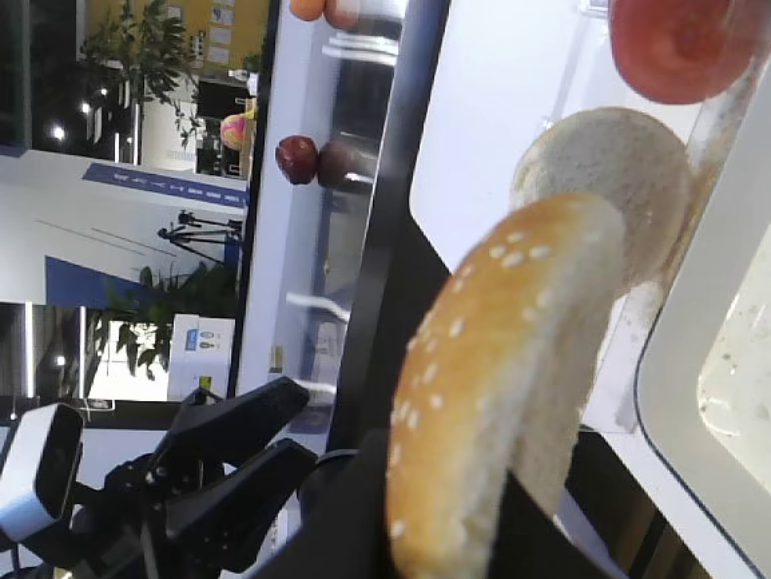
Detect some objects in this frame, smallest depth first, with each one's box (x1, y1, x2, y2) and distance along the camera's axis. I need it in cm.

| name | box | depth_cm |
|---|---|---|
| dark red apple | [275, 135, 318, 185] | 110.9 |
| green potted plant | [94, 262, 237, 380] | 396.6 |
| green potted plant | [82, 0, 203, 147] | 465.9 |

